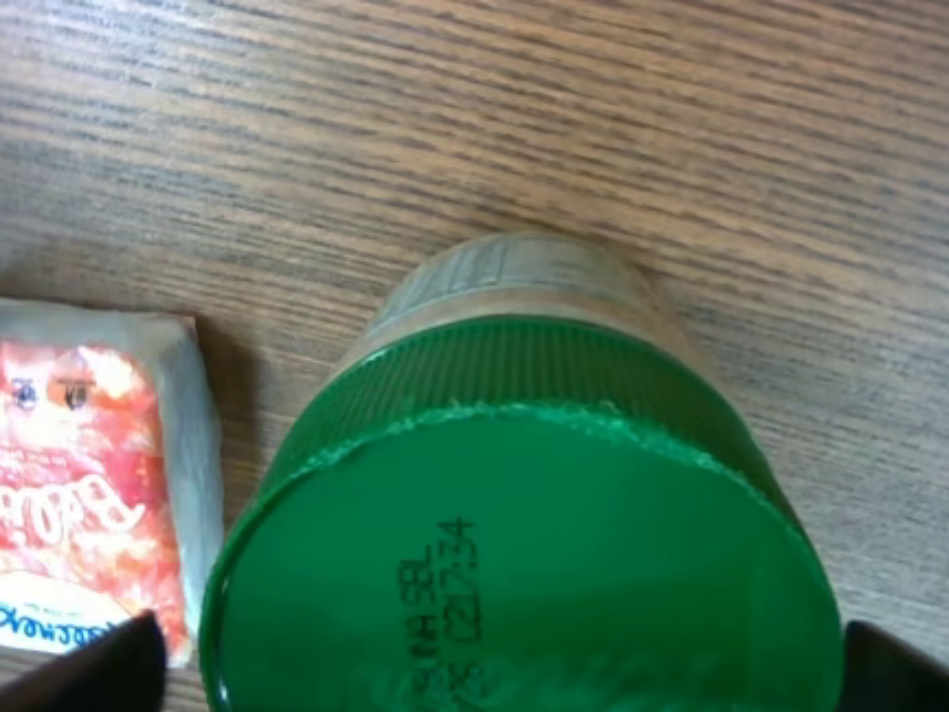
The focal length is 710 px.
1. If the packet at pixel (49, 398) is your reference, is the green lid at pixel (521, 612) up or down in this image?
Down.
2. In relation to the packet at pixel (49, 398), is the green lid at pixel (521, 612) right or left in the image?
Right.
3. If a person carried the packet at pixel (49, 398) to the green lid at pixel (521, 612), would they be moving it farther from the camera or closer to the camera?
Closer.
